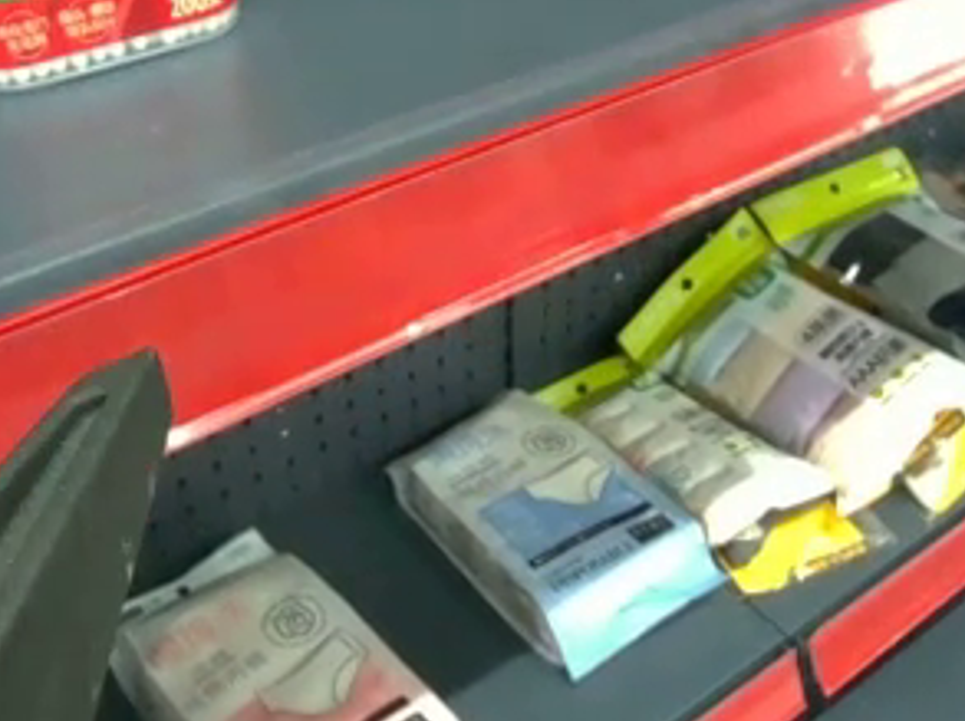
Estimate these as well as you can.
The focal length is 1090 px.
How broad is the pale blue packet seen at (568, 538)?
About 131 millimeters.
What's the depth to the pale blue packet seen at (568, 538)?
About 681 millimeters.
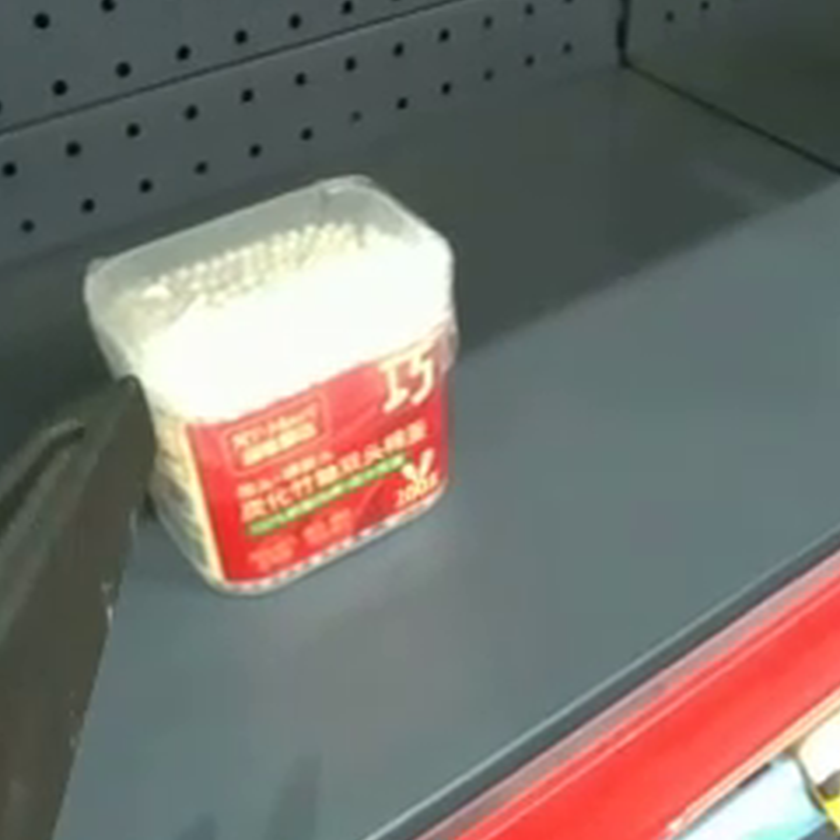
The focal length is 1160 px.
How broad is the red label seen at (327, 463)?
About 71 millimeters.
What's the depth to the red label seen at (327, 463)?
About 323 millimeters.
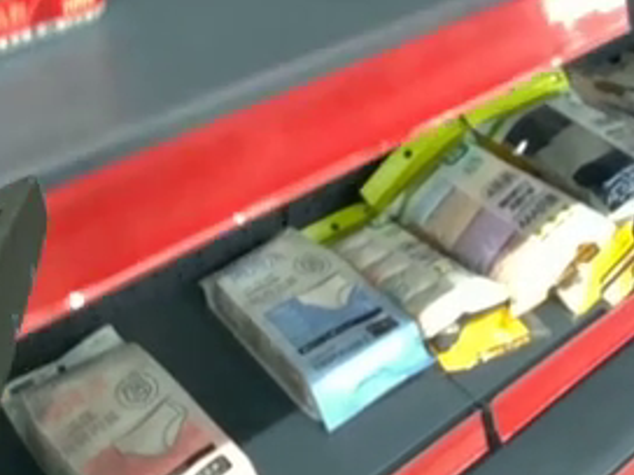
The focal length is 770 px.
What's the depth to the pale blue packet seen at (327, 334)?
About 702 millimeters.
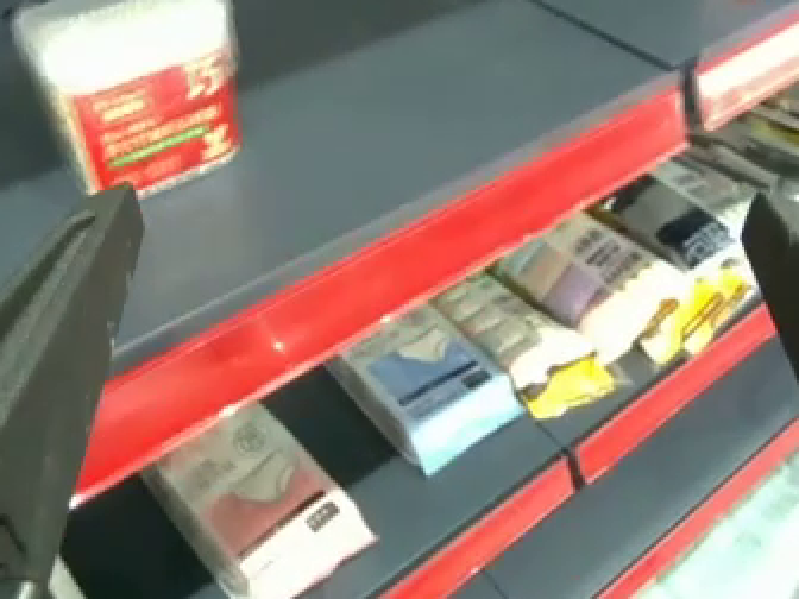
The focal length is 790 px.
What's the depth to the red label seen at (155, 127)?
About 383 millimeters.
